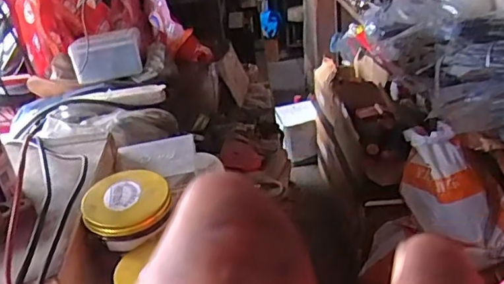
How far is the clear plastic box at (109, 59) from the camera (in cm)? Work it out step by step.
Edges: (68, 54), (139, 40)
True size: about 13.1 cm
Size in the image = sqrt((139 - 68)^2 + (54 - 40)^2) = 72 px
Focal length: about 520 px
Distance = focal length * true size / size in the image = 520 * 13.1 / 72 = 94.6 cm
